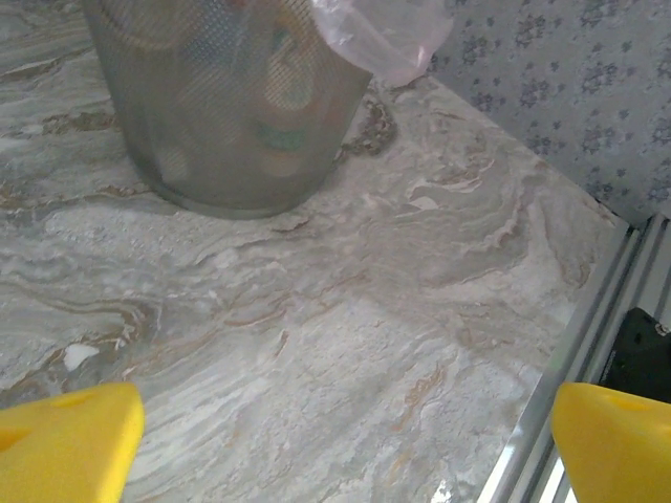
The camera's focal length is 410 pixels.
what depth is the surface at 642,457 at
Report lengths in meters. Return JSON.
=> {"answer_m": 0.067}
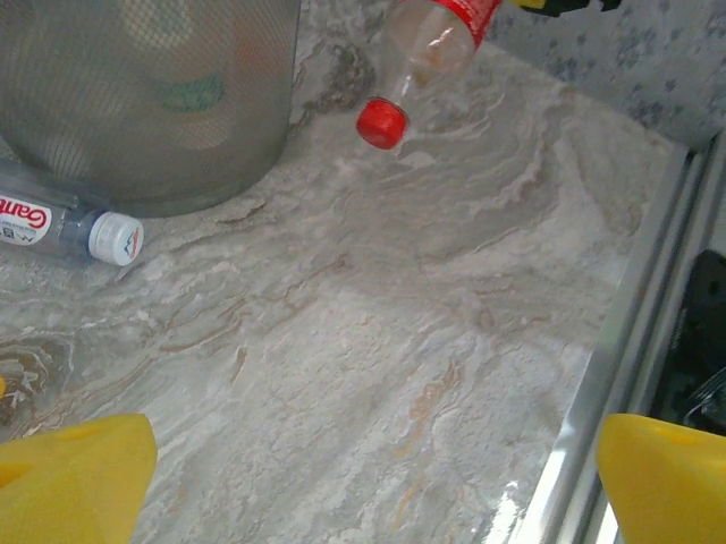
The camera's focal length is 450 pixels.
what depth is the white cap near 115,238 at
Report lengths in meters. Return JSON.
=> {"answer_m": 0.270}
